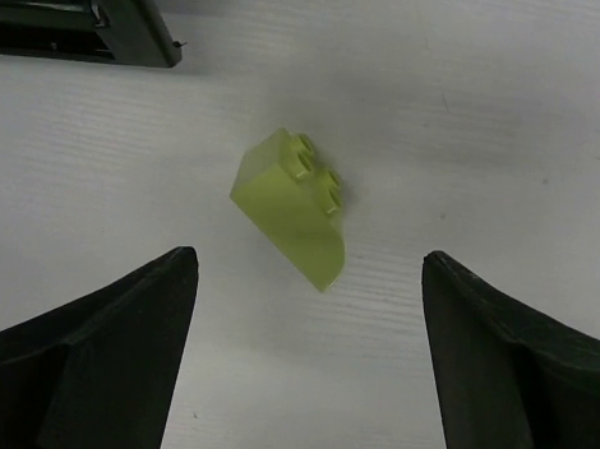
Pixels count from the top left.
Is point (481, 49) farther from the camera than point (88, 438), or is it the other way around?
Point (481, 49)
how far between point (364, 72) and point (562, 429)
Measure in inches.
5.0 in
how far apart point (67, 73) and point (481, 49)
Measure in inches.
5.4 in
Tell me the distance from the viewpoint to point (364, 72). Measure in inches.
6.4 in
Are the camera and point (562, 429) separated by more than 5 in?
No
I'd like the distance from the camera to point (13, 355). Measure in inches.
2.9 in
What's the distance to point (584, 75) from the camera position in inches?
6.3 in
